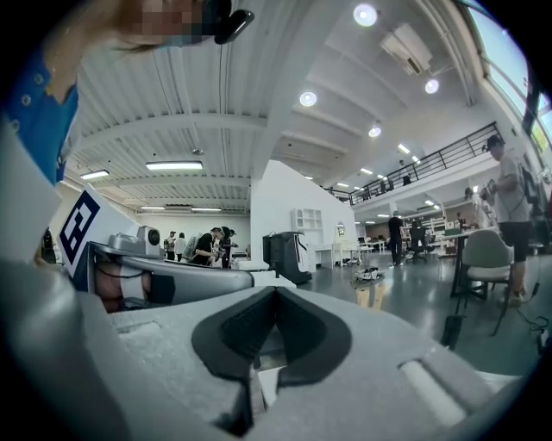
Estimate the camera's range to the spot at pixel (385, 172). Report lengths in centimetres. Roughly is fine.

708 cm.

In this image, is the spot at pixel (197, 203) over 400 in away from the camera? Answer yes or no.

no

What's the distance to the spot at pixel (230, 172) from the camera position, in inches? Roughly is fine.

Somewhere near 120 in.

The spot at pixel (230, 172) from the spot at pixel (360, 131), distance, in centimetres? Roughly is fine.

668 cm

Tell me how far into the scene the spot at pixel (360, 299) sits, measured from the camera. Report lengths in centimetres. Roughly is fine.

I'd say 38 cm.

